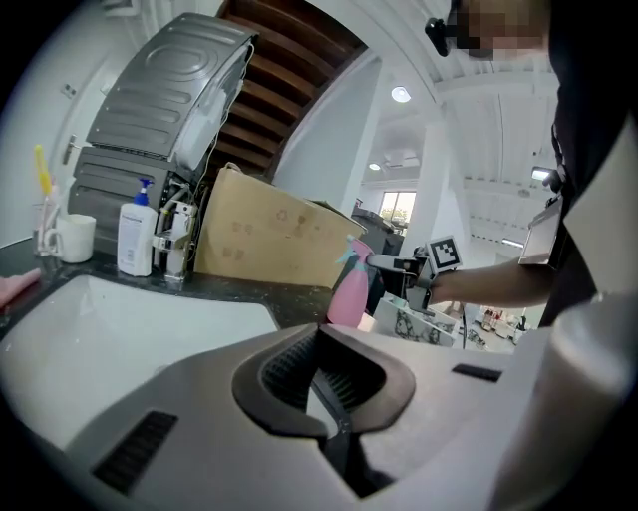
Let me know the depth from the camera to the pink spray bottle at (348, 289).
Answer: Looks like 32.9 cm.
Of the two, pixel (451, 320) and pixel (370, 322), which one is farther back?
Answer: Pixel (451, 320) is more distant.
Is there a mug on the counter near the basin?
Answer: Yes, there is a mug on the counter near the basin.
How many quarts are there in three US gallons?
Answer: 12 quarts
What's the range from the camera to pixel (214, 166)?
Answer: 164.1 cm, roughly.
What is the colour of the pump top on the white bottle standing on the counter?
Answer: Blue
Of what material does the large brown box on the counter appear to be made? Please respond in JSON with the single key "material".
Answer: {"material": "cardboard"}
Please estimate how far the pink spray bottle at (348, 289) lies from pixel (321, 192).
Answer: Straight line: 81.5 cm.
